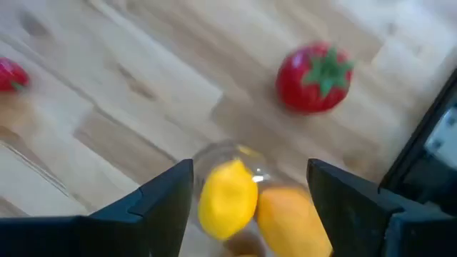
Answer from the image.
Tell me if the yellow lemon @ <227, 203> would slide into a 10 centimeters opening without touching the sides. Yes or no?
yes
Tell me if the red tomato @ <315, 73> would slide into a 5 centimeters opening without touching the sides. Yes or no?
no
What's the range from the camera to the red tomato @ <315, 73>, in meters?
About 0.201 meters.
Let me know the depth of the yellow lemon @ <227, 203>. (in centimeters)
Roughly 19.7 centimeters.
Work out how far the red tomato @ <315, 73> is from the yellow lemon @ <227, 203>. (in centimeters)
Looks like 13.5 centimeters.
